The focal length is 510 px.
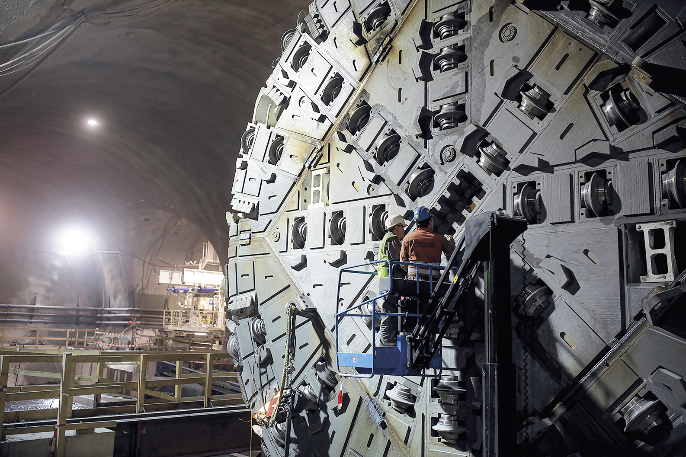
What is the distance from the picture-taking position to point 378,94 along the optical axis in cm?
702

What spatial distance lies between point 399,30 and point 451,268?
11.3ft

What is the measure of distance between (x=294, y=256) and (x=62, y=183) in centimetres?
1842

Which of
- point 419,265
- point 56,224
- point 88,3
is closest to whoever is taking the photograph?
point 419,265

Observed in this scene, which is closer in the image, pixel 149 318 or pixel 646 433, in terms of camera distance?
pixel 646 433

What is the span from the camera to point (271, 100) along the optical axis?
9.03m

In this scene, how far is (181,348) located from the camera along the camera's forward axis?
71.4ft

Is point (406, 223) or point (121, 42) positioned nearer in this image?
point (406, 223)

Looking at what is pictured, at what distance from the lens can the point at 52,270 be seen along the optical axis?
77.6 ft

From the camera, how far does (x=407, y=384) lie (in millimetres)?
6043

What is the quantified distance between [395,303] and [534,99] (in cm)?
251

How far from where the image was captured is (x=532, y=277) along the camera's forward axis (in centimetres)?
509

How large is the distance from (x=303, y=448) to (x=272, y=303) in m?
2.27

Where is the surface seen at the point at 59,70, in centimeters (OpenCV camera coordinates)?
(-704, -392, 1270)

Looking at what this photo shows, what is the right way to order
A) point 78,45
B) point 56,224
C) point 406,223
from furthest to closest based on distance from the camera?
point 56,224
point 78,45
point 406,223

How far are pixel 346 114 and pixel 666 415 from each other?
5299 mm

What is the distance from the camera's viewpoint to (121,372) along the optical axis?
1981 cm

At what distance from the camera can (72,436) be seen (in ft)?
25.4

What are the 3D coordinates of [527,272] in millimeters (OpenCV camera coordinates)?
(1853, 442, 5137)

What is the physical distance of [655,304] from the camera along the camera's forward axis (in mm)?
4129

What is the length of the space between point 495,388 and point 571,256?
157 centimetres

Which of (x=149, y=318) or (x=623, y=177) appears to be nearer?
(x=623, y=177)

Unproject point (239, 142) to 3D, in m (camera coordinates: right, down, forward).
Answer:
(-3.10, -2.57, 15.39)
